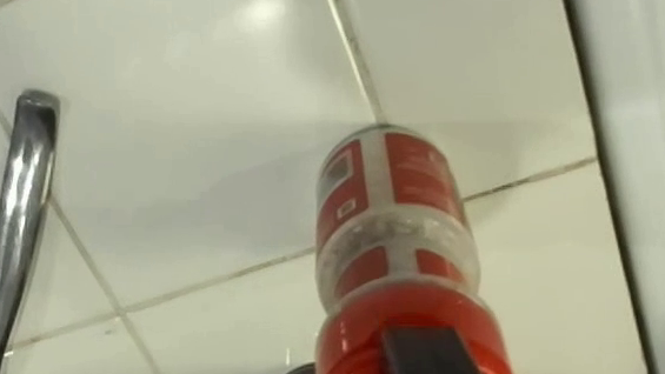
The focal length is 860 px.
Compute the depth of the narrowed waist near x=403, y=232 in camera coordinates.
The narrowed waist near x=403, y=232 appears at a camera distance of 0.207 m.
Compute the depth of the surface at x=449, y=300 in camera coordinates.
The surface at x=449, y=300 appears at a camera distance of 0.180 m.
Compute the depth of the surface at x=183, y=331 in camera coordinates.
The surface at x=183, y=331 appears at a camera distance of 0.307 m.
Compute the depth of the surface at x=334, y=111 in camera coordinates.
The surface at x=334, y=111 appears at a camera distance of 0.270 m.
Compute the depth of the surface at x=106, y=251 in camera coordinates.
The surface at x=106, y=251 appears at a camera distance of 0.292 m.
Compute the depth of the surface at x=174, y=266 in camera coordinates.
The surface at x=174, y=266 appears at a camera distance of 0.295 m.
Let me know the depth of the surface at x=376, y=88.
In camera coordinates, the surface at x=376, y=88 has a depth of 0.266 m.
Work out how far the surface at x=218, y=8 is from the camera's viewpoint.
The estimated depth of the surface at x=218, y=8 from the camera is 0.255 m.
